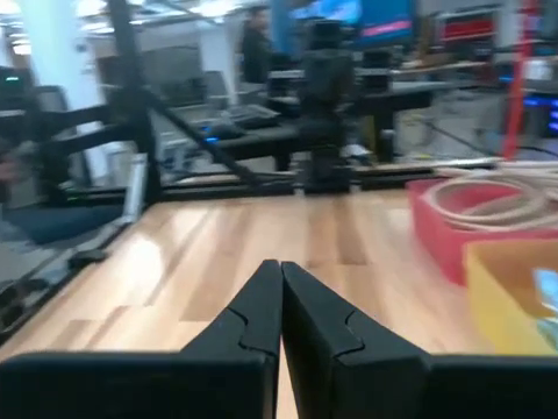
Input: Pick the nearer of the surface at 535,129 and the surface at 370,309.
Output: The surface at 370,309 is closest.
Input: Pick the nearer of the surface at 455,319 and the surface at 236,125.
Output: The surface at 455,319 is closest.
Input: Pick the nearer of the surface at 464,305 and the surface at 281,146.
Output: The surface at 464,305 is closest.
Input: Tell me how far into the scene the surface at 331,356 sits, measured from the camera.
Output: Approximately 6.2 centimetres.
